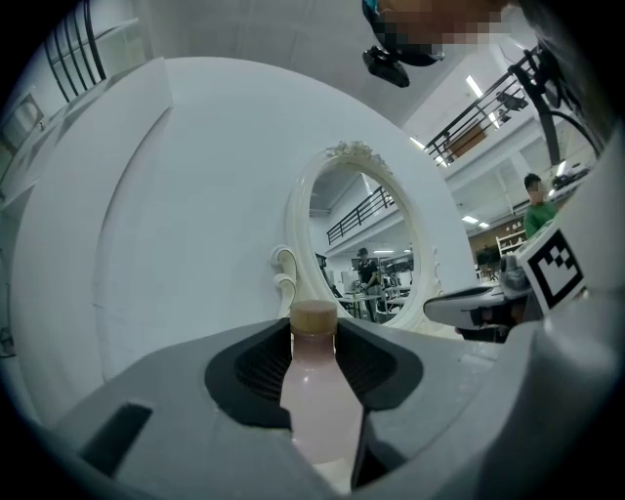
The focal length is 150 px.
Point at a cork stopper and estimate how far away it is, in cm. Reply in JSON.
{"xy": [311, 316], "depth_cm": 9.0}
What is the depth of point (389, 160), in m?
0.650
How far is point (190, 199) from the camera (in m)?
0.315
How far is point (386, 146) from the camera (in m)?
0.699
